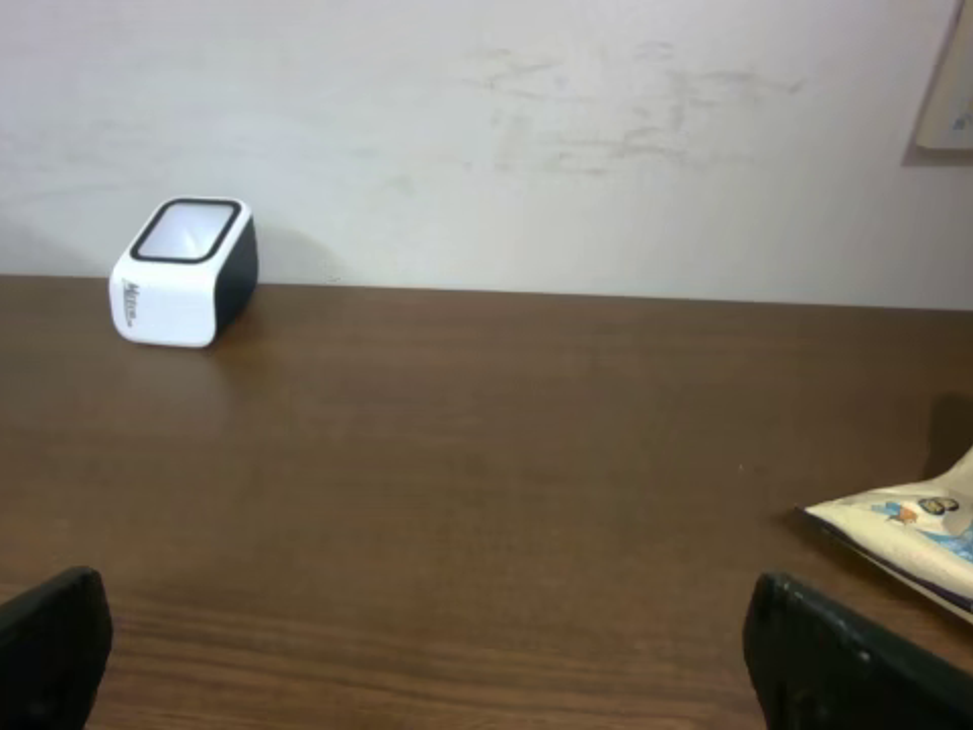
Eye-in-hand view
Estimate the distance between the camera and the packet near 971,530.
Roughly 11.9 in
